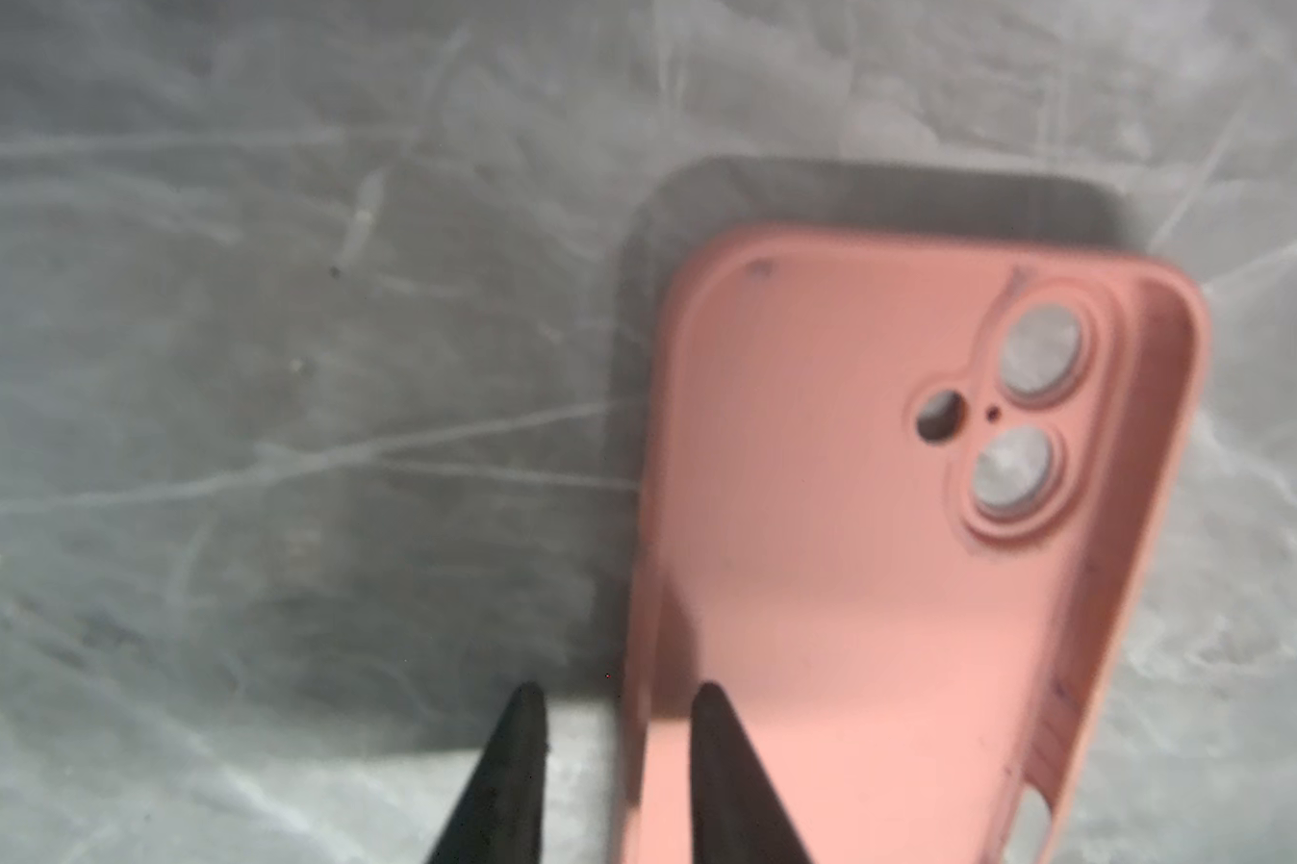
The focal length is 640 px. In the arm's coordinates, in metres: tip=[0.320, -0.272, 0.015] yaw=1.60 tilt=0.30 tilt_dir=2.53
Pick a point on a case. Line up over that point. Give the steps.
Case: pixel (886, 571)
Going straight down, the gripper lands at: (615, 716)
Error right in the picture ~ 0.042 m
Error up in the picture ~ 0.019 m
Picture right, in the arm's axes = (cos(yaw), sin(yaw)) = (cos(1.60), sin(1.60)) = (-0.029, 1.000)
Picture up, in the arm's axes = (-sin(yaw), cos(yaw)) = (-1.000, -0.029)
Move = error right * picture right + error up * picture up = 0.042 * (-0.029, 1.000) + 0.019 * (-1.000, -0.029) = (-0.020, 0.041) m
Goal = tip + move = (0.320, -0.272) + (-0.020, 0.041) = (0.300, -0.231) m
Distance to move = sqrt((-0.020)**2 + 0.041**2) = 0.046 m
Lined up before the move (within 0.02 m)? 0.046 >= 0.02, so no
